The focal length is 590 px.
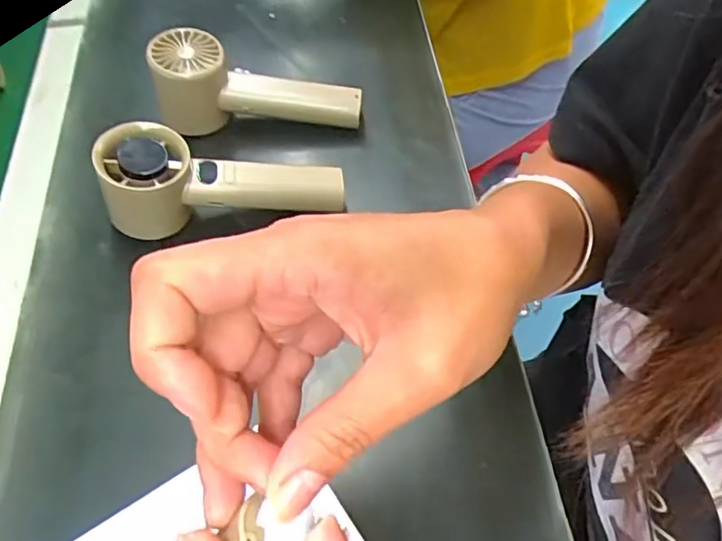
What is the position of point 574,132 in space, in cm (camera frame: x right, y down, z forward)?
(11.2, -7.3, 30.9)

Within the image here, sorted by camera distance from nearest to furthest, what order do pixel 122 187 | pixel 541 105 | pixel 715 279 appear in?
pixel 715 279
pixel 122 187
pixel 541 105

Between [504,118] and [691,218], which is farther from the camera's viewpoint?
[504,118]

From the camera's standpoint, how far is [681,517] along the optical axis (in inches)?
9.06

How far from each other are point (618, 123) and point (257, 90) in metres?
0.268

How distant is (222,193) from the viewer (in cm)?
39.0

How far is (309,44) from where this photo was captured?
0.582m

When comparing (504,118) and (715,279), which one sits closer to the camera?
(715,279)

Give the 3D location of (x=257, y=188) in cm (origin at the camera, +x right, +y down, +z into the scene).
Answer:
(-6.9, -5.5, 39.6)

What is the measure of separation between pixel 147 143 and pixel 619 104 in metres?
0.278

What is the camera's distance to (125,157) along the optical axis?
36.3cm

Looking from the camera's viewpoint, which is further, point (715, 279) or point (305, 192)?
point (305, 192)

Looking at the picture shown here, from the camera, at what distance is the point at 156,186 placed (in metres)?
0.367

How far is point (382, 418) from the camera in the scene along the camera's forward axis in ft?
0.525

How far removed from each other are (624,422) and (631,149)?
0.431ft

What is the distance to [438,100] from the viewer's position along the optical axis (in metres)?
0.483

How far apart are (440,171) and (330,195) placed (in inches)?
3.76

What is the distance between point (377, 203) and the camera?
455mm

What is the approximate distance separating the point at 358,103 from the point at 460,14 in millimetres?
273

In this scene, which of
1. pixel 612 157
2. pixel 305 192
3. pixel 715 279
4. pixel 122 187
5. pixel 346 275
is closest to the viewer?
pixel 346 275

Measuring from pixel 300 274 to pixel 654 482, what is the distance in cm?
18.0

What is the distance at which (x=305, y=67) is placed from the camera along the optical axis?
61.2 centimetres

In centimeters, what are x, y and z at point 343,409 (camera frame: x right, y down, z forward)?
(-0.5, 3.9, 16.3)
